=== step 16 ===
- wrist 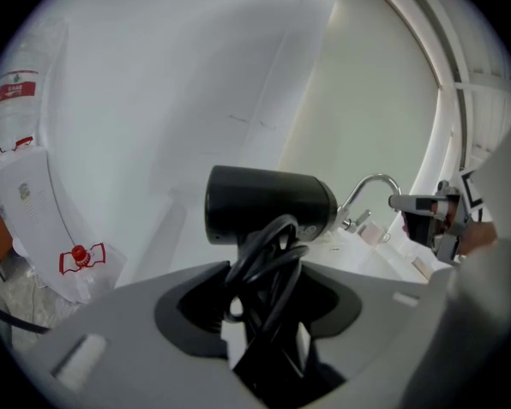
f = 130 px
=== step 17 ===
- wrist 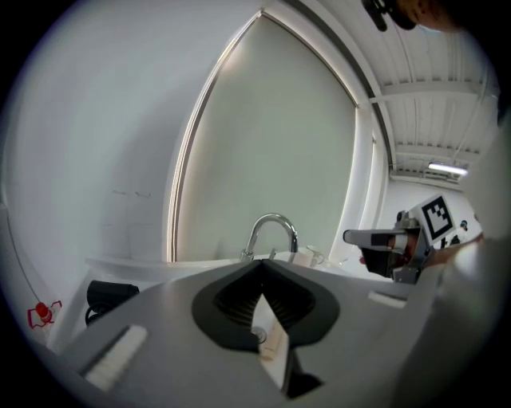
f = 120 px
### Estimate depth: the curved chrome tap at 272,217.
30.9cm

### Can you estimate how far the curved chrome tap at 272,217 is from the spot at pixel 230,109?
47.3cm

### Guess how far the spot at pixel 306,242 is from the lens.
85.1cm

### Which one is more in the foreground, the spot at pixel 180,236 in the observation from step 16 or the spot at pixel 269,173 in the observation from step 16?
the spot at pixel 269,173 in the observation from step 16

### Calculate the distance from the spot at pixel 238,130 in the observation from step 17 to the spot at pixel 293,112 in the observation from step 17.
37.8cm

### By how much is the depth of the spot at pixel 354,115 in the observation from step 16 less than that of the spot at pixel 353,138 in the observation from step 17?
63.9cm

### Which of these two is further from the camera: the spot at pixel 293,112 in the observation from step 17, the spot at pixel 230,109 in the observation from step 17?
the spot at pixel 293,112 in the observation from step 17

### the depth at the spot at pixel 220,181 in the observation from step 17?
46.3cm

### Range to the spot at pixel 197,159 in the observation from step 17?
40.5cm

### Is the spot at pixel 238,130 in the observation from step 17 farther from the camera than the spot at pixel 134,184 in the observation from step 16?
yes

